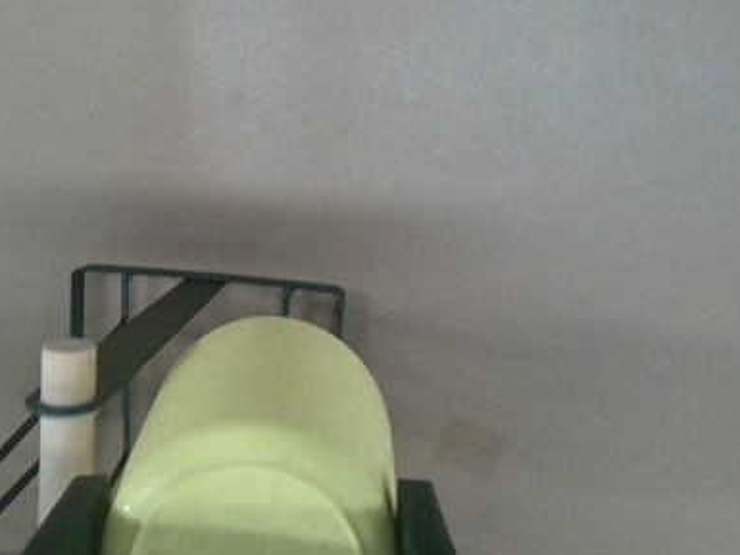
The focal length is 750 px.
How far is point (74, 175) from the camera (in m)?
0.359
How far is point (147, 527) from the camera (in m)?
0.136
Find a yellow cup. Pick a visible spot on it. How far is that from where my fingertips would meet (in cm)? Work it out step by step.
Where the fingertips would meet: at (257, 515), depth ≈ 16.4 cm
Yellow cup: at (248, 530), depth ≈ 13.7 cm
Ahead = object depth − fingertip depth = 13.7 − 16.4 = -2.7 cm
Right of the fingertips ≈ 0.0 cm
Down from the fingertips ≈ -0.7 cm
Distance = √(ahead² + right² + down²) = √((-2.7)² + 0.0² + (-0.7)²) = 2.8 cm
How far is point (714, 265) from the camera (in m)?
0.335
